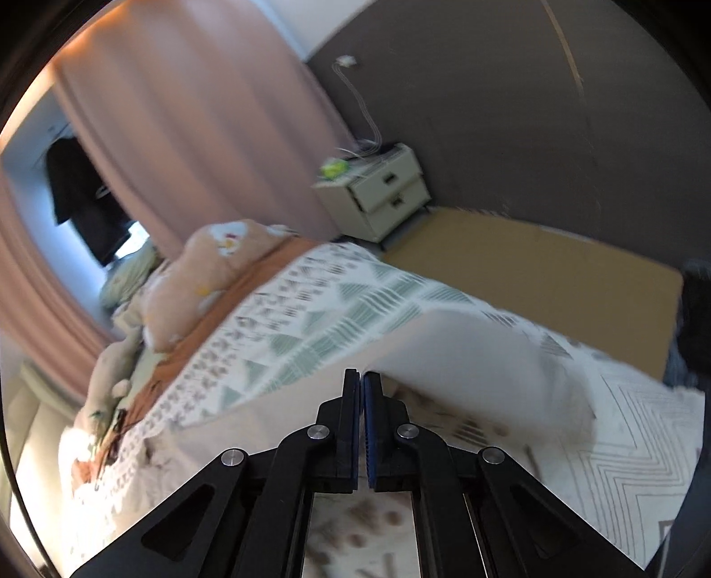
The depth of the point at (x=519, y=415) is 21.3 cm.
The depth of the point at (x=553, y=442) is 17.6 cm.
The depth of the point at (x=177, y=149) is 105.3 cm.
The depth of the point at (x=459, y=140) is 98.7 cm.
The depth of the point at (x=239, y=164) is 123.0 cm.
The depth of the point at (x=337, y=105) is 136.5 cm.
